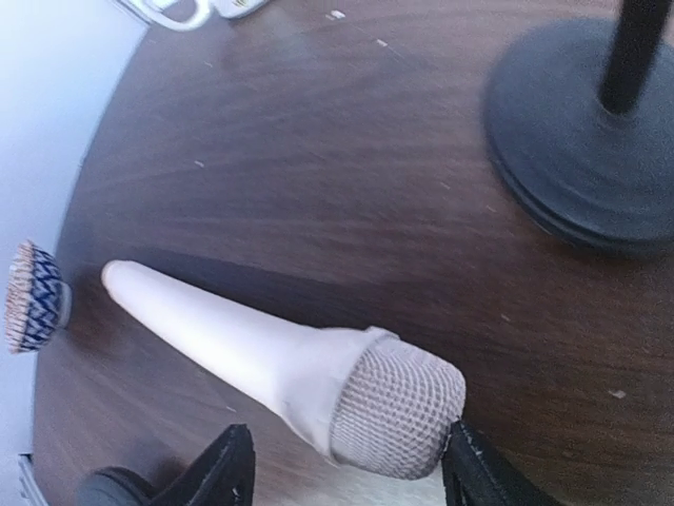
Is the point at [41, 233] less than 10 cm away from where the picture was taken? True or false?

false

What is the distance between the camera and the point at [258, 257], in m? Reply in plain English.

From where the picture was taken, the point at [258, 257] is about 0.183 m away.

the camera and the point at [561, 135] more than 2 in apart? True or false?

true

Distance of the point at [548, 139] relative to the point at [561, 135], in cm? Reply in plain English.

The point at [548, 139] lies at a distance from the point at [561, 135] of about 0.6 cm.

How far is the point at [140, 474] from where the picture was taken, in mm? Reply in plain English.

The depth of the point at [140, 474] is 188 mm.

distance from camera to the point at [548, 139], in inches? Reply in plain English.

Along the camera's viewing axis, the point at [548, 139] is 4.5 in out.

